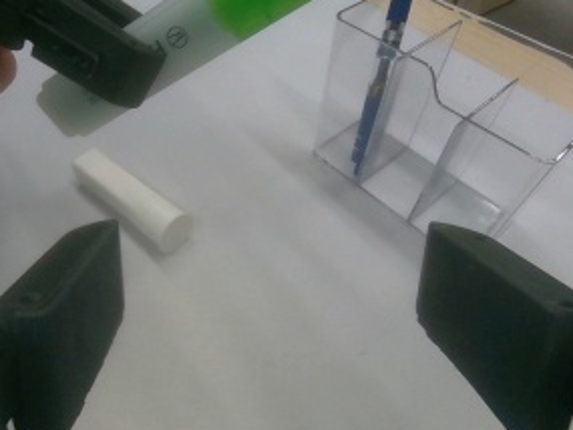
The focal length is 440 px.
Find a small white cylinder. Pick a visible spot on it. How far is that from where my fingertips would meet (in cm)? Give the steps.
Where the fingertips would meet: at (265, 242), depth ≈ 11.2 cm
Small white cylinder: at (161, 222), depth ≈ 24.5 cm
Ahead = object depth − fingertip depth = 24.5 − 11.2 = 13.3 cm
Right of the fingertips ≈ -4.7 cm
Down from the fingertips ≈ -0.4 cm
Straight-line distance = √(ahead² + right² + down²) = √(13.3² + (-4.7)² + (-0.4)²) = 14.1 cm
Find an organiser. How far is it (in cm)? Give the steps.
Pixel: (495, 101)
Edge pixels: (327, 71), (552, 166)
Apparent size = √((552 − 327)² + (166 − 71)²) = 244 px
Actual size ≈ 12.4 cm
Depth = focal length × actual size / apparent size = 440 × 12.4 / 244 = 22.4 cm
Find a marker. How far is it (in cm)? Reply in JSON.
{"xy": [224, 7], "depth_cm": 14.0}
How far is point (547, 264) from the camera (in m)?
0.26
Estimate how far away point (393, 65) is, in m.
0.22
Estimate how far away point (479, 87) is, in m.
0.25
